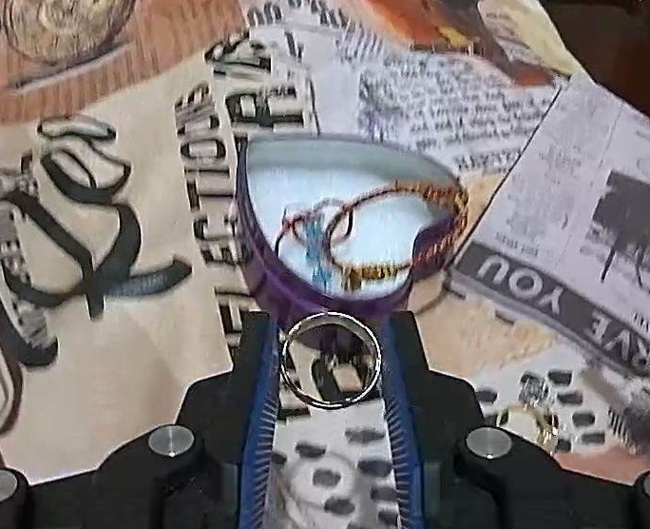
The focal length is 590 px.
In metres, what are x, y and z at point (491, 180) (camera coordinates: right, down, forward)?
(0.090, -0.044, 0.304)

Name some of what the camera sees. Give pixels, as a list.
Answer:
- silver ring [330,362]
- beaded bracelet [380,228]
- gold ring [537,419]

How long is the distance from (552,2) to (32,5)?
1.904m

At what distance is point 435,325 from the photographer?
0.798ft

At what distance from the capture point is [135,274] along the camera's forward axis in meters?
0.232

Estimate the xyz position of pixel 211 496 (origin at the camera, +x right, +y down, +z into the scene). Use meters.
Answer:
(-0.016, 0.033, 0.076)

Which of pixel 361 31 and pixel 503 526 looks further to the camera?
pixel 361 31

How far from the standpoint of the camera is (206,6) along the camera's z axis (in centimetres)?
45.9

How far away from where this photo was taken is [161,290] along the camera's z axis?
228 millimetres

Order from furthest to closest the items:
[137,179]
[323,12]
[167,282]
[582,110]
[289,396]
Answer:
[323,12] → [582,110] → [137,179] → [167,282] → [289,396]

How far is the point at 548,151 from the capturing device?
32.7cm

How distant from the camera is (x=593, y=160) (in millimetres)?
325

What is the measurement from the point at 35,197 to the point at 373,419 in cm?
19.4

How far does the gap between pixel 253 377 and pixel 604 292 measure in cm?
21.1

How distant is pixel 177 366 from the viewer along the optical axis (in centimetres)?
20.6

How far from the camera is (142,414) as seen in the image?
0.644 ft

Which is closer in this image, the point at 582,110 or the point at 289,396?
the point at 289,396

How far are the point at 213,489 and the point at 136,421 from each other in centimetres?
13.1
